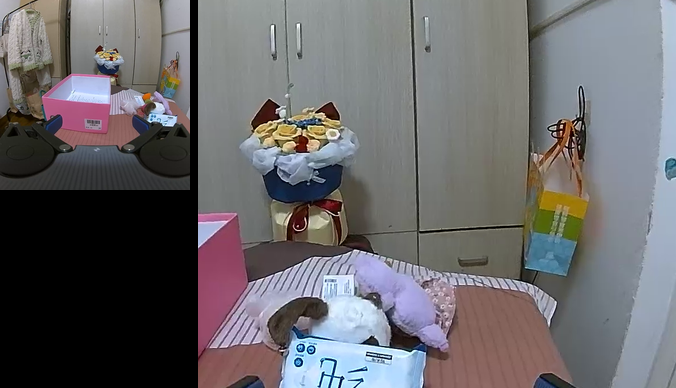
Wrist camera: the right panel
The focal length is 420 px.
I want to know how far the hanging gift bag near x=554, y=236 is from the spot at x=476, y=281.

35.1 centimeters

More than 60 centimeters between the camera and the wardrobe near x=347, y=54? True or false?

true

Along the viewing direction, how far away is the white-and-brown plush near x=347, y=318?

34.8 centimeters

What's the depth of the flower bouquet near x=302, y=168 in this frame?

90.4 centimeters

